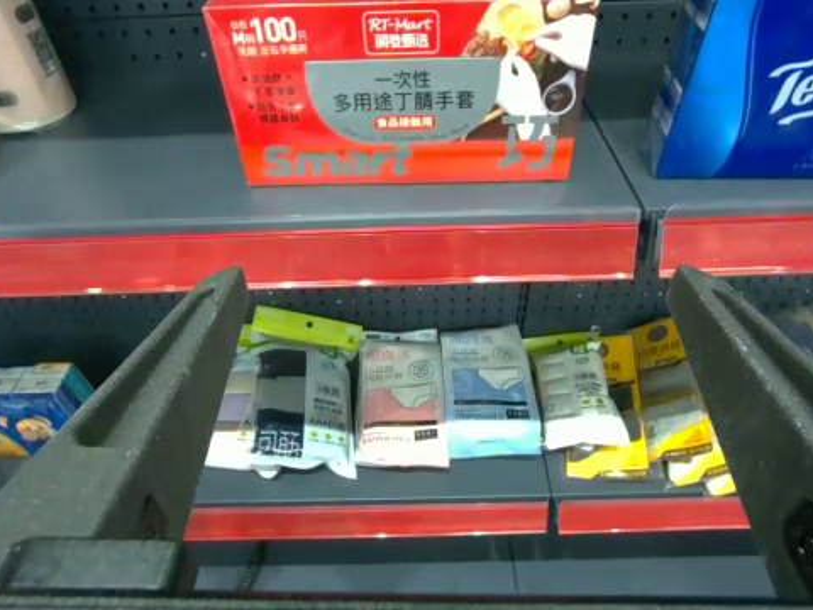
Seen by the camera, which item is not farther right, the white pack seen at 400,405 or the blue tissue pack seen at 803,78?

the white pack

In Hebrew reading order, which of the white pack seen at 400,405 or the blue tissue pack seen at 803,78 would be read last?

the white pack

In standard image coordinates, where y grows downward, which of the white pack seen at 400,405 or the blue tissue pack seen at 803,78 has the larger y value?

the white pack

